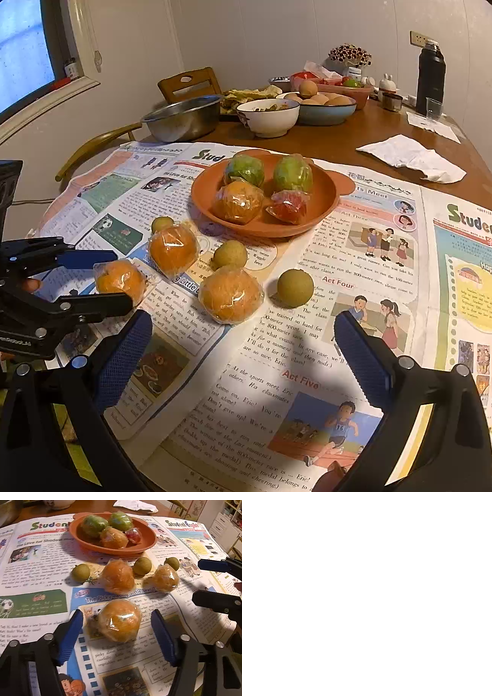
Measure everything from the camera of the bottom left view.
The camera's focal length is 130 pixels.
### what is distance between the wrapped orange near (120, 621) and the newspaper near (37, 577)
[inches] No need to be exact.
5 inches

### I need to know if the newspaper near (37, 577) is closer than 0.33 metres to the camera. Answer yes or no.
yes

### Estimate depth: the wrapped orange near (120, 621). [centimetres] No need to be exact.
10 centimetres

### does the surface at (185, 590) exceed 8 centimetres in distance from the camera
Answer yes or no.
yes

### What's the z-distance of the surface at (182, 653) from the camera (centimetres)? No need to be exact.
7 centimetres

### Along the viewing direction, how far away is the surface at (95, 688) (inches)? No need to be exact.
4 inches

